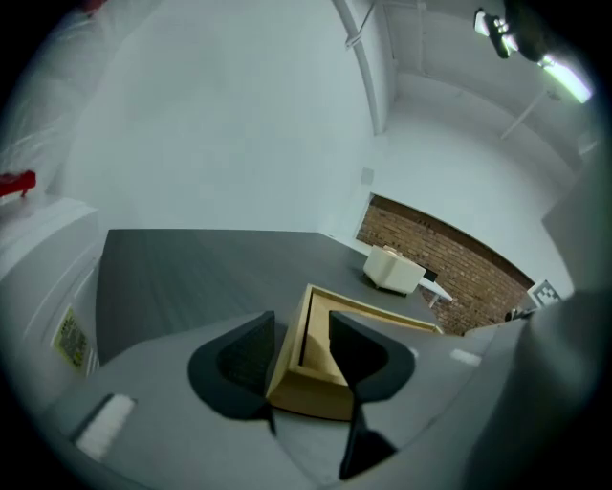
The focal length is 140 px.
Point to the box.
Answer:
[309,389]

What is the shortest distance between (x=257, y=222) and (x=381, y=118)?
171.6cm

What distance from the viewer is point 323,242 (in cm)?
84.4

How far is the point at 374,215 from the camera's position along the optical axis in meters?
1.699

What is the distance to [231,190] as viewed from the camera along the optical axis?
42.7 cm

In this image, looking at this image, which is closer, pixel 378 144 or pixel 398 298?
pixel 398 298

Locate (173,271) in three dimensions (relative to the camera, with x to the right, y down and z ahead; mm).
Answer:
(-219, 50, 194)

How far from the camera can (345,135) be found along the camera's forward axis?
0.852 meters

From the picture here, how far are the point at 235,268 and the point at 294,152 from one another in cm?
53.5

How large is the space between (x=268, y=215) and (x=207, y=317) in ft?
1.670

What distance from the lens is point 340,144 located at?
0.853 metres

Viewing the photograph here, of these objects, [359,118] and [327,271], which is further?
[359,118]

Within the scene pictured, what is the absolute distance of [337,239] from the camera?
3.732 feet

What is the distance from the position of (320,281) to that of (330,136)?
2.621 feet

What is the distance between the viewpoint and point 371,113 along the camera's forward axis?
105.0 cm

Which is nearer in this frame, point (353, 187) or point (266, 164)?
point (266, 164)

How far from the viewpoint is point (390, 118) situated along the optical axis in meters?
1.376

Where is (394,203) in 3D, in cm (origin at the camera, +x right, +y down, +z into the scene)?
(110.5, -46.7, 157.2)
